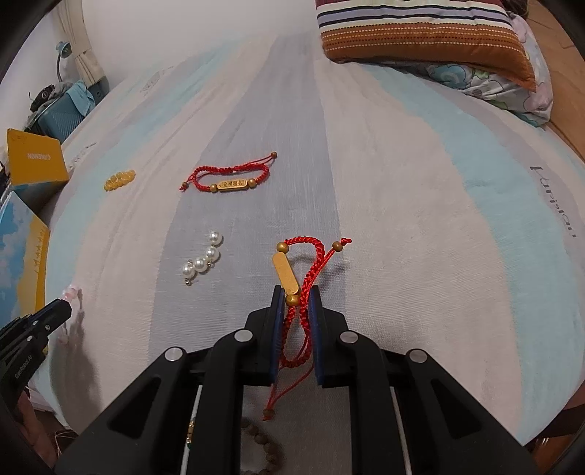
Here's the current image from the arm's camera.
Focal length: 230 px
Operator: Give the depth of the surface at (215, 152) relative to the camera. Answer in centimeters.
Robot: 24 centimeters.
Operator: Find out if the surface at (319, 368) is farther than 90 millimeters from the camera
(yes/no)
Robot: No.
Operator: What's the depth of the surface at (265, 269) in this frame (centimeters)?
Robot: 16 centimeters.
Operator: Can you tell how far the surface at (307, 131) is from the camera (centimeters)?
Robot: 25 centimeters.
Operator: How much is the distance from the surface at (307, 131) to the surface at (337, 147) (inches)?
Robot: 2 inches.
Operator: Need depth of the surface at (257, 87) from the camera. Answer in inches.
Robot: 16 inches.
